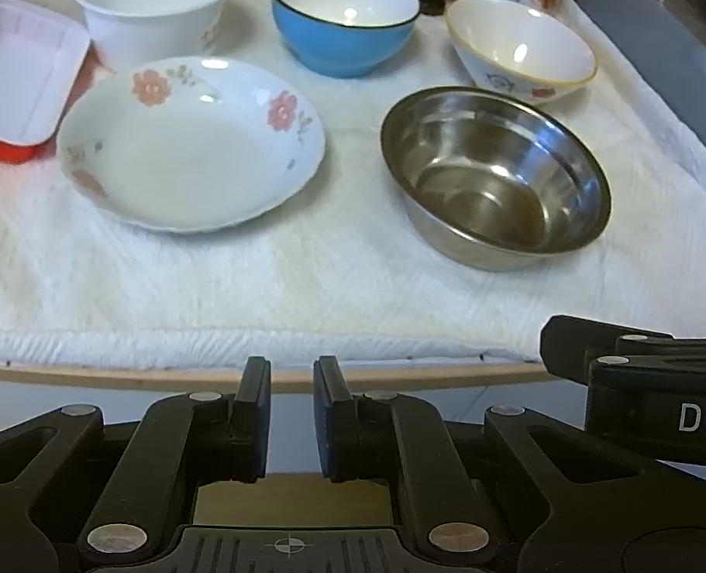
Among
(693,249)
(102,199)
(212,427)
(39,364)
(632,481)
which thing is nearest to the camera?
(632,481)

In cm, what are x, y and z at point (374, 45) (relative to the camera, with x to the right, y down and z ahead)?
(2.2, -20.2, 46.6)

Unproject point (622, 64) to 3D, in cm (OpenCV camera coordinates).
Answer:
(30.5, -23.4, 56.6)

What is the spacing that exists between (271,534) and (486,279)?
34.5 cm

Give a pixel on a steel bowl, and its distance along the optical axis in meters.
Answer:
(495, 176), 0.458 meters

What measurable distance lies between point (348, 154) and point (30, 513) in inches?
16.03

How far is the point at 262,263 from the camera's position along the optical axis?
0.367 meters

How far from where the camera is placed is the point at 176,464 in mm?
77

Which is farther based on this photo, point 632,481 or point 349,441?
point 349,441

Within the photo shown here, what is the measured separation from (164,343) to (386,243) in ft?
0.536

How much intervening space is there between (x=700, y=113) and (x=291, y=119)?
39.1 centimetres

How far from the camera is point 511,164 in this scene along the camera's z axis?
0.456 meters

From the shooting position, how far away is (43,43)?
44.9 cm

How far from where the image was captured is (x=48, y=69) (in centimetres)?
44.4

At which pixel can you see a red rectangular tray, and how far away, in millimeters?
(5,78), 412 millimeters

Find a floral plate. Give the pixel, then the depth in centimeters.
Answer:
(190, 142), 42.1 centimeters

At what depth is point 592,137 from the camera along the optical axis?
0.521 meters

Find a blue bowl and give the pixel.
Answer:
[344, 15]

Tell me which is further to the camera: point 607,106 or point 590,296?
point 607,106

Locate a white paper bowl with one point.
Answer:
(154, 2)

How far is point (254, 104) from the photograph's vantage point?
1.442 ft

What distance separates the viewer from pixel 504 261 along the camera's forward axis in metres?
0.373
